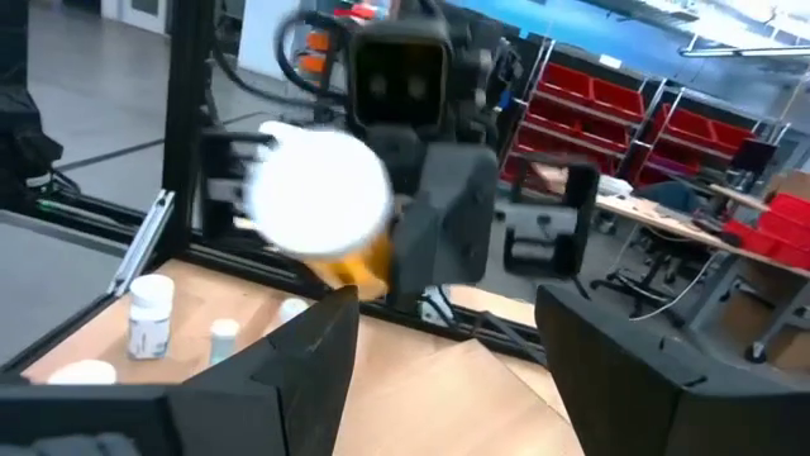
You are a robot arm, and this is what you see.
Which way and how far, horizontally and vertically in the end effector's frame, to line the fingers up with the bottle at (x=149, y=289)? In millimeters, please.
278 left / 150 down
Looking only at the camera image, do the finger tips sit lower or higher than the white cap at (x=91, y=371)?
higher
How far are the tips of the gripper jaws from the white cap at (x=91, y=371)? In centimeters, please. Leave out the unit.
37.1
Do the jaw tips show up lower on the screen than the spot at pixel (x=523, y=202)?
yes
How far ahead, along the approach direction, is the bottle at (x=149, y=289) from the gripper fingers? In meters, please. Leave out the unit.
0.277
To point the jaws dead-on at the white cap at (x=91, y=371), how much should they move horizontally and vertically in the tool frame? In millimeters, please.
275 left / 174 down
